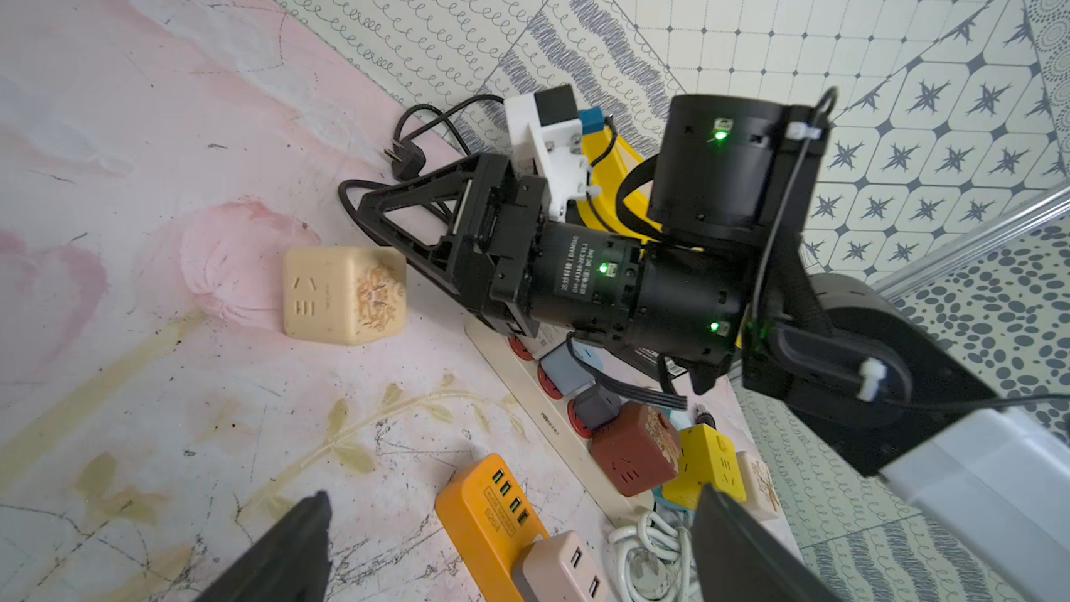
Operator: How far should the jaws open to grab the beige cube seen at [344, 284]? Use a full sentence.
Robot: To grasp the beige cube seen at [344, 284], the gripper must open about 7.5 centimeters.
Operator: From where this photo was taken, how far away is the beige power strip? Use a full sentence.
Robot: From the viewpoint of this photo, the beige power strip is 39.9 centimeters away.
